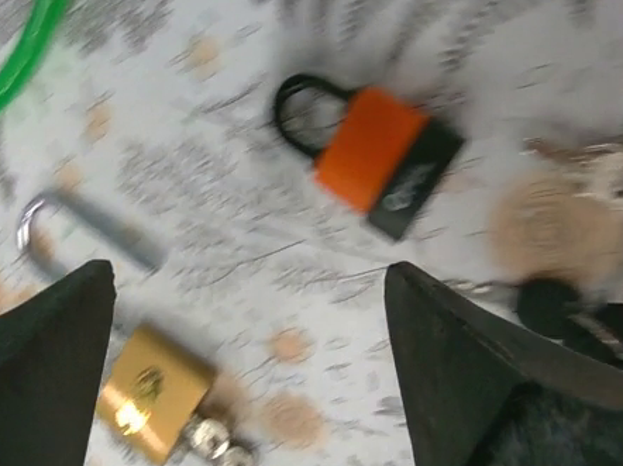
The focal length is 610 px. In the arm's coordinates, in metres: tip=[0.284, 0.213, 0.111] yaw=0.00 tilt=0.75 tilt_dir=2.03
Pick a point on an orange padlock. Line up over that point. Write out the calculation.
Orange padlock: at (381, 165)
Going straight down, the gripper lands at: (341, 202)
Gap right in the picture ≈ 0.015 m
Gap up in the picture ≈ 0.015 m
Picture right, in the arm's axes = (cos(yaw), sin(yaw)) = (cos(0.00), sin(0.00)) = (1.000, 0.000)
Picture up, in the arm's axes = (-sin(yaw), cos(yaw)) = (0.000, 1.000)
Move = gap right × picture right + gap up × picture up = 0.015 × (1.000, 0.000) + 0.015 × (0.000, 1.000) = (0.015, 0.015) m
Goal = tip + move = (0.284, 0.213) + (0.015, 0.015) = (0.299, 0.228) m
Length of the move = √(0.015² + 0.015²) = 0.021 m
Lined up before moving (within 0.02 m)? 0.021 ≥ 0.02, so no
